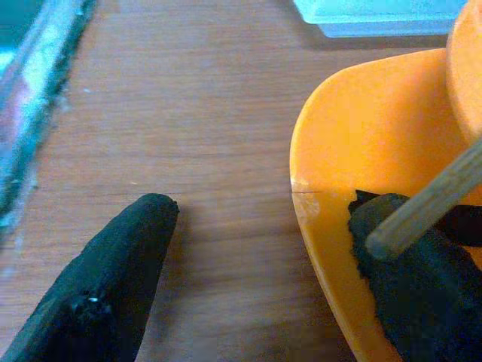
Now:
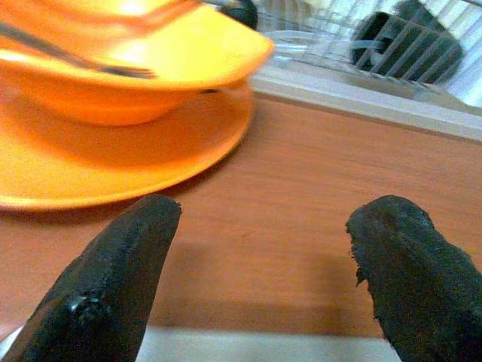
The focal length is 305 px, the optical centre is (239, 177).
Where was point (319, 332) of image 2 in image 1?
out of view
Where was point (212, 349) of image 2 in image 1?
out of view
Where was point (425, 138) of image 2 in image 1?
out of view
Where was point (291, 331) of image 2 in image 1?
out of view
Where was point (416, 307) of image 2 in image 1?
on the gripper
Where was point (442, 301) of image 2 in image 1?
on the gripper
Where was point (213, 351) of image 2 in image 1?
out of view
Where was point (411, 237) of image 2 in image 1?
on the gripper
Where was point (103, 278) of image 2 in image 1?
on the gripper
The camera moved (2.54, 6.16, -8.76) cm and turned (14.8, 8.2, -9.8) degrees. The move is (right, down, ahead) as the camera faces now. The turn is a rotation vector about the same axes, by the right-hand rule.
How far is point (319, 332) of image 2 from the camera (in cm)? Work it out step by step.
In image 1: out of view, so can't triangulate
Estimated depth ~ 12.7 cm
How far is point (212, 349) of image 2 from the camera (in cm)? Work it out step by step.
In image 1: out of view, so can't triangulate
Estimated depth ~ 11.3 cm
